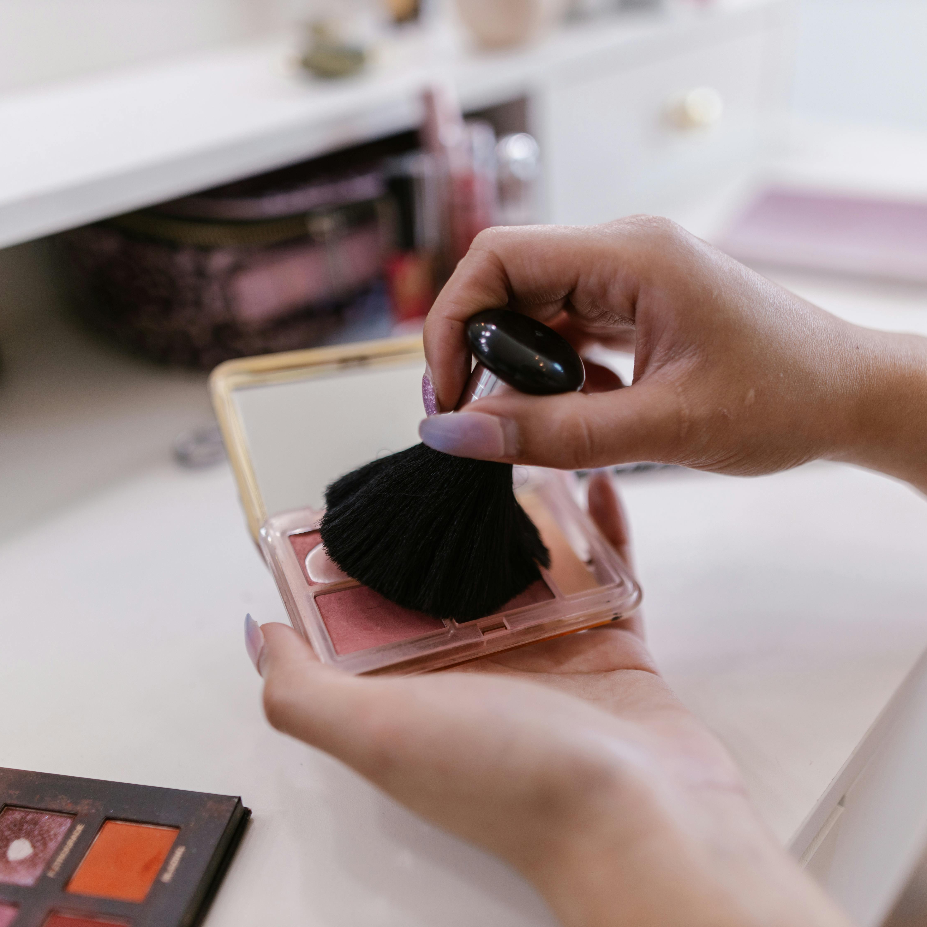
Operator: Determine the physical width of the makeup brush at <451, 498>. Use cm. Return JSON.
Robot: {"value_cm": 4.9}
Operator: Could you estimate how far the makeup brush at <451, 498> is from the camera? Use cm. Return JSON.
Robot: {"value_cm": 27.8}
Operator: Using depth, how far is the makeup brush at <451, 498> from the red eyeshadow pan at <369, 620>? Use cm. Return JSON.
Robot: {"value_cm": 3.8}
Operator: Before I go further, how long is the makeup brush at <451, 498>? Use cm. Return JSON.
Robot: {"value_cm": 7.9}
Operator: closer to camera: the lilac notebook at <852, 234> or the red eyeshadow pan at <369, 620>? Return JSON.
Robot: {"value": "red eyeshadow pan"}
